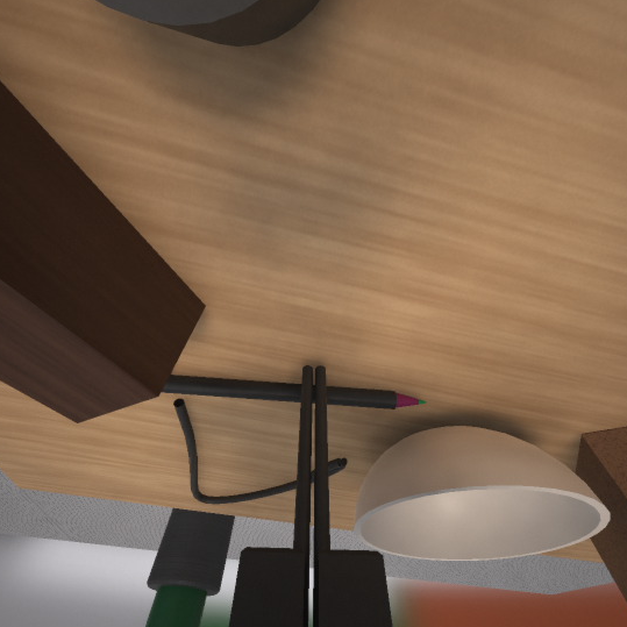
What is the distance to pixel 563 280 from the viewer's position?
90 mm

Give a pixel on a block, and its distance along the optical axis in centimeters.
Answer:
[69, 278], 6.1 centimeters

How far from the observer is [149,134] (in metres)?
0.067

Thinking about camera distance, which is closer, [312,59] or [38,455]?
[312,59]

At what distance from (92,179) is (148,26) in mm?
38

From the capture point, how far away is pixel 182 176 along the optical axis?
7.3 cm

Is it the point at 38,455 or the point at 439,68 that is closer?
the point at 439,68

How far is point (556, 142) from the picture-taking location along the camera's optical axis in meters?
0.067

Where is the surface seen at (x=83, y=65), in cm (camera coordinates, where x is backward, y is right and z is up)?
(-6.0, -4.9, 5.2)

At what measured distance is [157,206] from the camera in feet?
0.257

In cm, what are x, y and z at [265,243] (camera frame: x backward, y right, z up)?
(-8.5, -1.4, 2.1)

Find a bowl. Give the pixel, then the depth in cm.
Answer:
(472, 512), 16.6 cm

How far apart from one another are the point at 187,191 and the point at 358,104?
4.7cm

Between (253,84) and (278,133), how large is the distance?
10mm

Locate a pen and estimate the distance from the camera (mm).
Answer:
[284,392], 120 mm

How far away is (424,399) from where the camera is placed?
0.428 feet

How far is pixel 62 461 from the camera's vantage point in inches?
7.27

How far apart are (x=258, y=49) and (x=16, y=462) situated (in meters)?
0.270

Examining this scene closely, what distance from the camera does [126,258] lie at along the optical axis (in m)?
0.076
